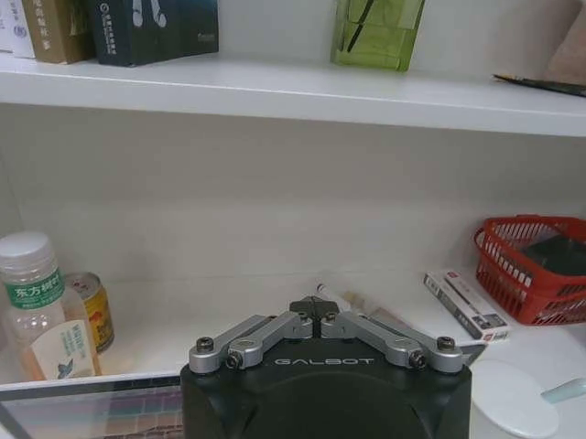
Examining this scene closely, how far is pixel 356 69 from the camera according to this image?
40.4 cm

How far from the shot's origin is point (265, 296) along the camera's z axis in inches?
22.44

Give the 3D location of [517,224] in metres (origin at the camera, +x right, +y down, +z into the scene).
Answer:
(0.411, 0.000, 0.658)

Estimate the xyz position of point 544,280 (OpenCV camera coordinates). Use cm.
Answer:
(36.0, 8.0, 51.5)

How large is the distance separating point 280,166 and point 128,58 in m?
0.284

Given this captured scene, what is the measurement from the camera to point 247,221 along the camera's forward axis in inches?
21.71

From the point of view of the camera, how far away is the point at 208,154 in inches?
19.11

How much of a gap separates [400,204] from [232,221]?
0.274 metres

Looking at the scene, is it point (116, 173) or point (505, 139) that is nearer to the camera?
point (116, 173)

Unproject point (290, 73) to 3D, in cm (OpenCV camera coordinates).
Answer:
(-0.3, -13.1, 31.2)

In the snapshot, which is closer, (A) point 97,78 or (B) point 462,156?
(A) point 97,78

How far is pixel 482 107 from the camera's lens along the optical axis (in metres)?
0.270

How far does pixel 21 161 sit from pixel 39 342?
0.819 feet

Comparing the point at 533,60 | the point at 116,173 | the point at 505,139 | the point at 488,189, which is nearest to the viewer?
the point at 116,173

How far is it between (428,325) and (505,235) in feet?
0.834

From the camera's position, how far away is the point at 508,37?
0.489 meters

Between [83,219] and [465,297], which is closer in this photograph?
[83,219]

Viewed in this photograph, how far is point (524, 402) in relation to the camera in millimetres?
336

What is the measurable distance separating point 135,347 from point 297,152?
13.22 inches

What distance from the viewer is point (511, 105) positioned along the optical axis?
293 millimetres

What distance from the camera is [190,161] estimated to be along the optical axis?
48.5cm

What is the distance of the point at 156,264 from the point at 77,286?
0.142 m

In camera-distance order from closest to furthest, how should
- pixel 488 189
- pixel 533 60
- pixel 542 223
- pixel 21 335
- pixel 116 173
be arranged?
pixel 21 335 → pixel 116 173 → pixel 533 60 → pixel 488 189 → pixel 542 223
